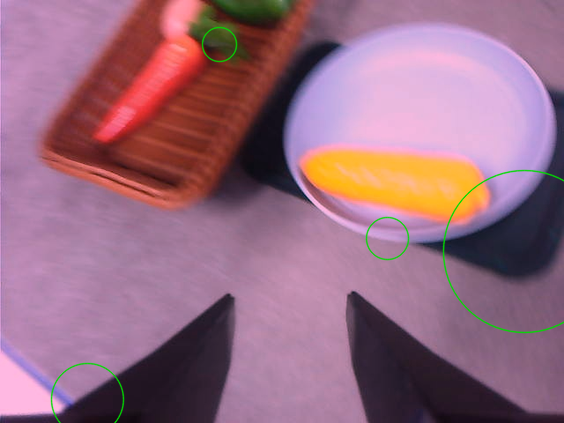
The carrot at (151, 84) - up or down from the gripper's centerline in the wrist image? up
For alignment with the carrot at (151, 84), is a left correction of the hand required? yes
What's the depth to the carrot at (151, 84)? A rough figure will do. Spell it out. thirty-nine centimetres
